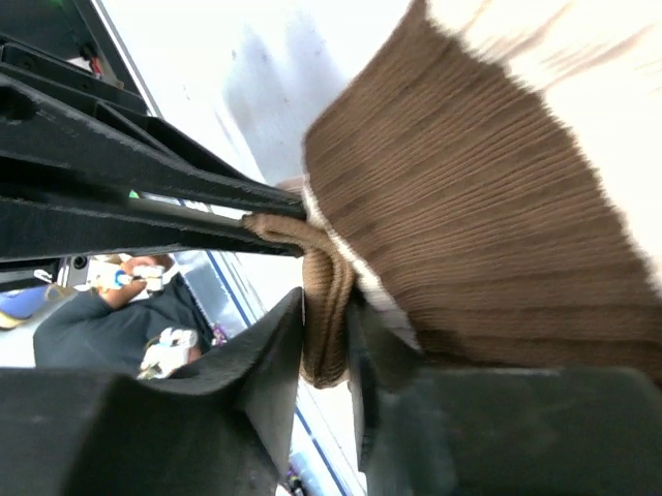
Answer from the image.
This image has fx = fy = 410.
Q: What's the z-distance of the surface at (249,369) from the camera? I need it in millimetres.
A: Looks like 78 millimetres.
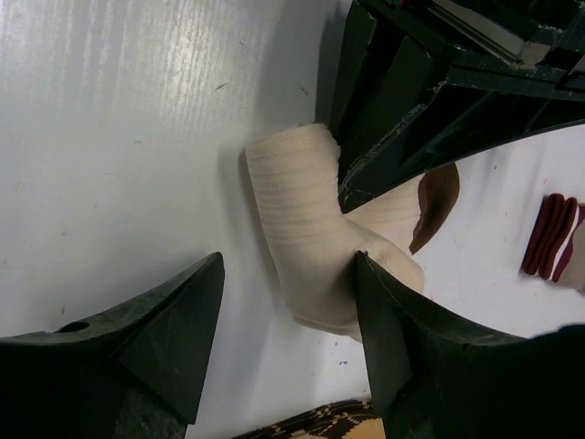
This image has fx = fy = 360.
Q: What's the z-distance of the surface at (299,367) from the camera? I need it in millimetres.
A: Looks like 199 millimetres.
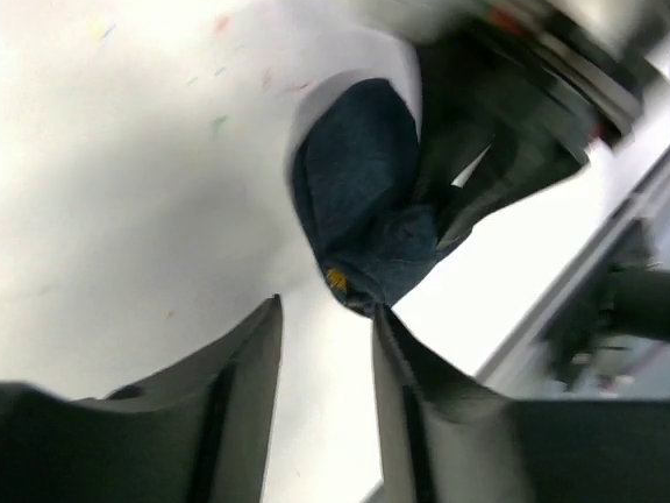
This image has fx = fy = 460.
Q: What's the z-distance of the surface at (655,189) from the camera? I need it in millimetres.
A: Looks like 495 millimetres.
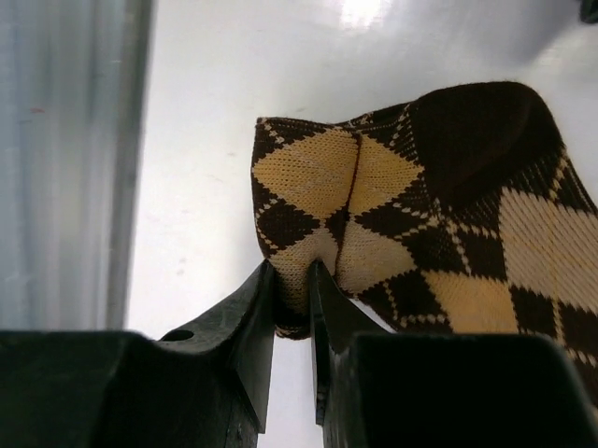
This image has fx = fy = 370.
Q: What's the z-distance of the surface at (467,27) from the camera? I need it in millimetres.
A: Looks like 124 millimetres.
